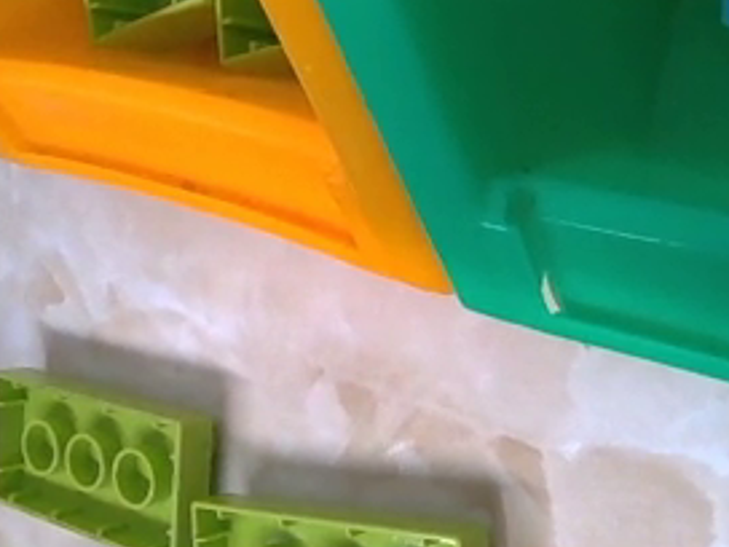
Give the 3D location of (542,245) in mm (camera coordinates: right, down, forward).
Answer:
(22, -3, 131)

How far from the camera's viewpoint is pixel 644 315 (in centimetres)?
13.1

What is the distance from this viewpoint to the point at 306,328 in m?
0.21

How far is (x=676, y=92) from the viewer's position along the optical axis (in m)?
0.16

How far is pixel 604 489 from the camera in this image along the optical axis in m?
0.17

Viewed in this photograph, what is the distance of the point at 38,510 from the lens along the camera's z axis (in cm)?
24.2

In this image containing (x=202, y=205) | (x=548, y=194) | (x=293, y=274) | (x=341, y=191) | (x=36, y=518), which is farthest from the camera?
(x=36, y=518)

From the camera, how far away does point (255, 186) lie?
0.553 ft

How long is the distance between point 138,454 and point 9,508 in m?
0.07

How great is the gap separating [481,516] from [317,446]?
0.127 feet

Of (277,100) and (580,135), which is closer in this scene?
(580,135)

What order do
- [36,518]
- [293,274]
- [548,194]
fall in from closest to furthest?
[548,194], [293,274], [36,518]

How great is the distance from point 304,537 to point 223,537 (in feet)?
0.07

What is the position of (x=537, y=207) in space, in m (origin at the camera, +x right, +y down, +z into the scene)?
(0.021, -0.008, 0.128)

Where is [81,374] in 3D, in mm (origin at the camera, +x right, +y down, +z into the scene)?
(-68, 24, 254)

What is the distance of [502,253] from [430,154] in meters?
0.02

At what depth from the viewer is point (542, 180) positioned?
12.8 centimetres

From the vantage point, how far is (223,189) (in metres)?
0.18

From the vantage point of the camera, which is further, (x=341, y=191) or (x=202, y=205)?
(x=202, y=205)

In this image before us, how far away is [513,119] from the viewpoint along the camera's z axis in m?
0.13

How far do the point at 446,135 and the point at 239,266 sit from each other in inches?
4.31

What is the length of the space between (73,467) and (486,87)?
0.15m

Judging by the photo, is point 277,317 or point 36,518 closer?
point 277,317
